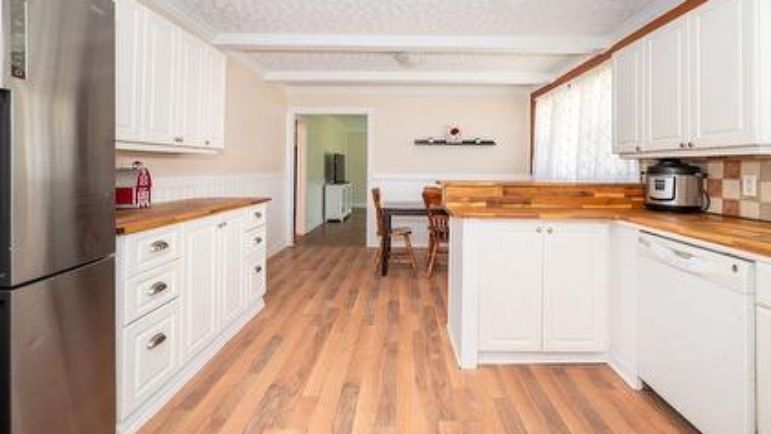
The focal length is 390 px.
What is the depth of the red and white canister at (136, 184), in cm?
250.0
